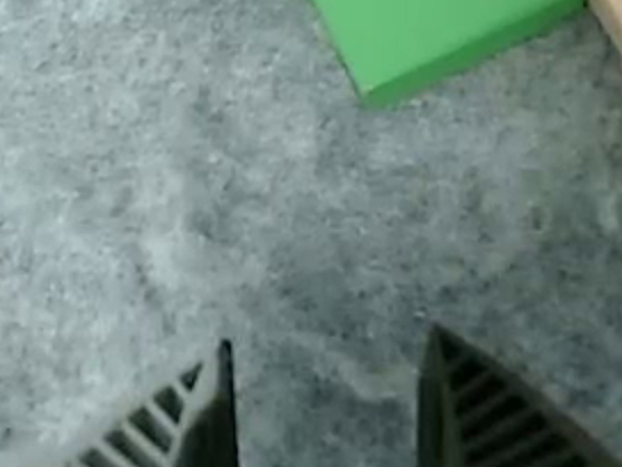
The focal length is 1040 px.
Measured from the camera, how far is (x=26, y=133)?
0.17 meters

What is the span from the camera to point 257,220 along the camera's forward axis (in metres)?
0.16

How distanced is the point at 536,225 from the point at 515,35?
2.8 cm

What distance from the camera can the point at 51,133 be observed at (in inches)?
6.46

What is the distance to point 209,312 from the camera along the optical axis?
0.511ft

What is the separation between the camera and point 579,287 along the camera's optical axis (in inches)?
5.70

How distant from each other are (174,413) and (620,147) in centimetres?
7.2

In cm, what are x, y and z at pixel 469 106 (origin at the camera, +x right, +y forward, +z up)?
(2.3, 14.9, 1.8)

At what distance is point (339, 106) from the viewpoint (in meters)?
0.16

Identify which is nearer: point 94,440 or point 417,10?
point 94,440

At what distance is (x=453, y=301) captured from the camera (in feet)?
0.49

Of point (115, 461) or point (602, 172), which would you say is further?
point (602, 172)

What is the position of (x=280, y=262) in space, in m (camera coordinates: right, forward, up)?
(-0.005, 0.155, -0.004)

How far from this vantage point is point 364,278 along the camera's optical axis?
0.15 m

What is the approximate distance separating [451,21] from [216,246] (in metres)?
0.05

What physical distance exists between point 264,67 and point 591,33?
5.0cm

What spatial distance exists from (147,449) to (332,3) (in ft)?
0.25

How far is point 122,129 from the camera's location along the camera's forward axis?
166 millimetres

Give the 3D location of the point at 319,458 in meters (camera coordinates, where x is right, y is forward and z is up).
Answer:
(0.001, 0.146, -0.031)

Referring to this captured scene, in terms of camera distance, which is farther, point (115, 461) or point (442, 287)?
point (442, 287)
